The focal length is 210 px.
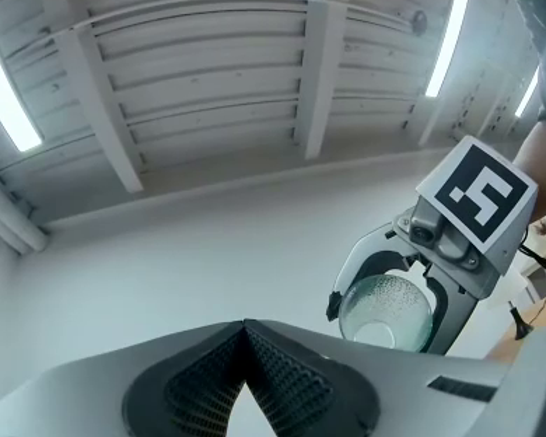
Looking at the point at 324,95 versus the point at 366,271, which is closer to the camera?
the point at 366,271

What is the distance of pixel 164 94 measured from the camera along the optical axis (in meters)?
1.269

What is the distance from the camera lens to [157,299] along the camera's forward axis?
123.6 centimetres

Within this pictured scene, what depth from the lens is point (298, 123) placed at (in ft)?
5.842

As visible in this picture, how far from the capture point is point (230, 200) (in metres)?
1.776

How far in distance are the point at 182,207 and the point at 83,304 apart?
3.647 ft

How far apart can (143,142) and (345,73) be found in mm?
1845

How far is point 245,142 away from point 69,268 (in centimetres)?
191.8

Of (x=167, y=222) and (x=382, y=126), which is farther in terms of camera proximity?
(x=382, y=126)

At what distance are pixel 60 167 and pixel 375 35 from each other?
3026mm

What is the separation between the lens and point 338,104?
6.050 ft

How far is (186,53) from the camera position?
3.677 feet

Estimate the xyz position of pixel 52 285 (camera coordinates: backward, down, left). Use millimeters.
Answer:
(-1144, 585, 1777)

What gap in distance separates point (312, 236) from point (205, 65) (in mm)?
1489

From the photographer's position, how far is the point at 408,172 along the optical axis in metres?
2.145

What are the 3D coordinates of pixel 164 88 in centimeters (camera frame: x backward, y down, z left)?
(-124.0, -94.3, 76.3)

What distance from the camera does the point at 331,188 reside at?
6.315ft

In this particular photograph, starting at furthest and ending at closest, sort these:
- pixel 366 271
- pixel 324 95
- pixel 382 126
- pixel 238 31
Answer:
pixel 382 126 > pixel 324 95 > pixel 238 31 > pixel 366 271

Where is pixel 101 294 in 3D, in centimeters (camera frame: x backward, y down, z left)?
(-118.6, 57.7, 121.8)

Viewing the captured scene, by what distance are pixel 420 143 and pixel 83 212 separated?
147.36 inches

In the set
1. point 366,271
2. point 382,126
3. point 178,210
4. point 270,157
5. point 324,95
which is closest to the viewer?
point 366,271

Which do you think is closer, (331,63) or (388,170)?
(331,63)

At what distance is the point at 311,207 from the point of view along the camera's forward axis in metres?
1.773
